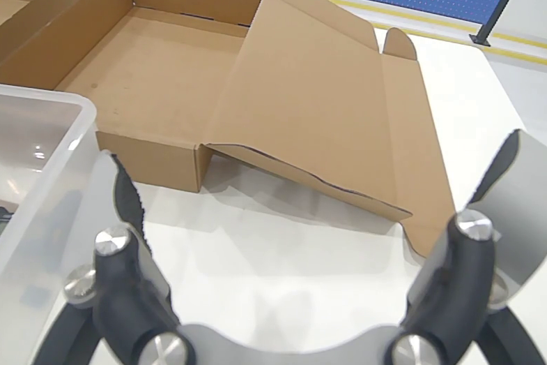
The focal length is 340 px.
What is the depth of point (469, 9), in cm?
239.6
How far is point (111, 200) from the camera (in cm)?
9.1
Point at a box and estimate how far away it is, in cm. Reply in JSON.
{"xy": [299, 95], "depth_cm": 35.7}
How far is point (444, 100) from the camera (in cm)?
48.4
